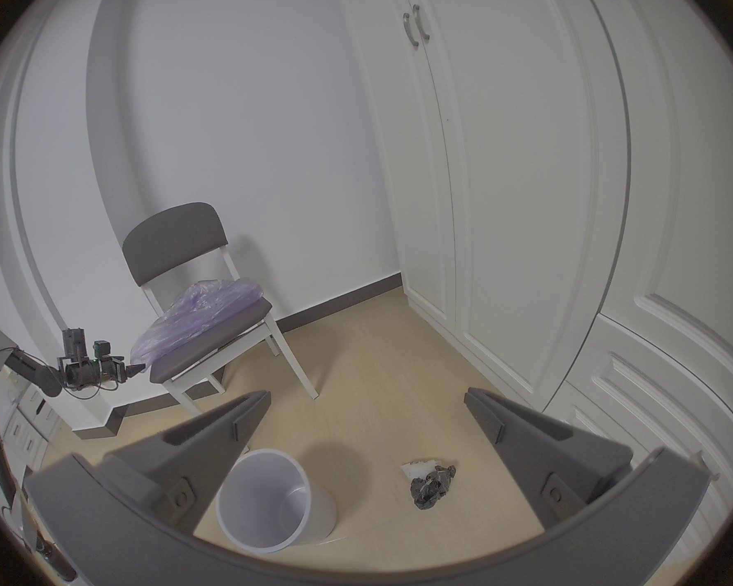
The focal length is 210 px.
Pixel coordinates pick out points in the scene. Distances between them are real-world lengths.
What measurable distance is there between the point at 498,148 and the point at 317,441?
3.034 ft

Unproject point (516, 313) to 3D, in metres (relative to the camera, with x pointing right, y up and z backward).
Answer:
(0.362, -0.050, -0.450)

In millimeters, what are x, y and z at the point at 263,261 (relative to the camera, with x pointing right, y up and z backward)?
(-508, 152, -978)

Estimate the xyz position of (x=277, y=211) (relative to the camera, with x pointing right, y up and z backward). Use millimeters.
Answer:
(-414, 375, -909)

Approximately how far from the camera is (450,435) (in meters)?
0.548

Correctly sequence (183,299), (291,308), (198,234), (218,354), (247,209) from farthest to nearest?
(291,308) → (247,209) → (198,234) → (183,299) → (218,354)

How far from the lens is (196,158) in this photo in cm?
67.1

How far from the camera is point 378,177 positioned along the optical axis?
1.005 meters

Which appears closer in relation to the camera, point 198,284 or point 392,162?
point 198,284

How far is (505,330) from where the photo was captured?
50.2 centimetres

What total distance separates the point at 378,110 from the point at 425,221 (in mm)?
448

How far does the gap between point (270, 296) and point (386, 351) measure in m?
0.652

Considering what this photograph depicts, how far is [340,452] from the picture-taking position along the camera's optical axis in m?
0.570

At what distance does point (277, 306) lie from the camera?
1095 mm

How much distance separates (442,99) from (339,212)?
28.18 inches

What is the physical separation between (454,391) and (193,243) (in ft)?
3.521

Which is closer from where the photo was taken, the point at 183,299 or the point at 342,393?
the point at 183,299

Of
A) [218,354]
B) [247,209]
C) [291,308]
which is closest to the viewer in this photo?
[218,354]

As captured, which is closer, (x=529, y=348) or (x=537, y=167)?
(x=537, y=167)

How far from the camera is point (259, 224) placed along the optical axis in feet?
2.962

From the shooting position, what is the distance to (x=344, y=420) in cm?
66.9

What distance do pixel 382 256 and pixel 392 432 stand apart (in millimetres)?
879

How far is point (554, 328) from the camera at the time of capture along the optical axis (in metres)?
0.354
